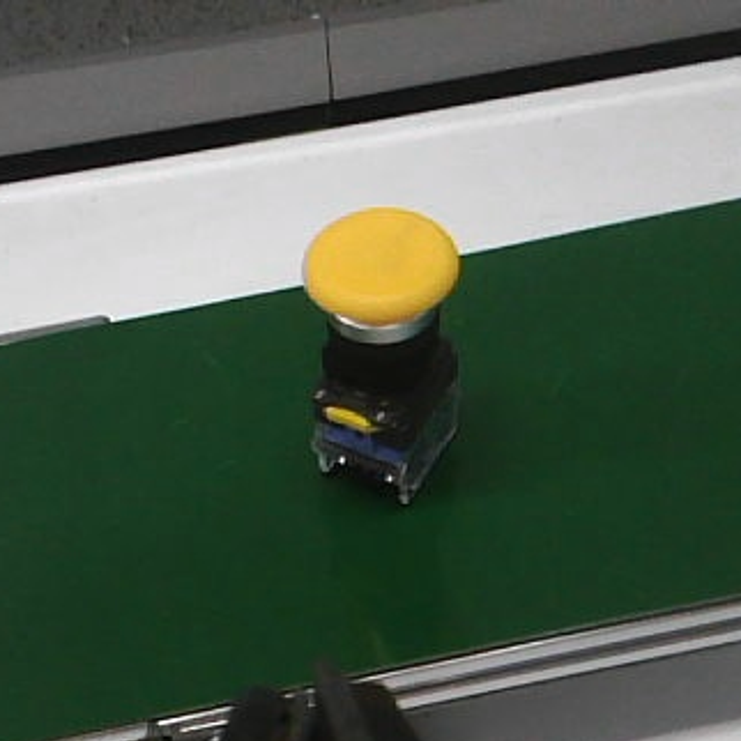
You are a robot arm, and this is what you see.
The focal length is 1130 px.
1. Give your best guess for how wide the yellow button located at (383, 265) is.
0.04 metres.
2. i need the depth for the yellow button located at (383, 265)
0.26 metres.
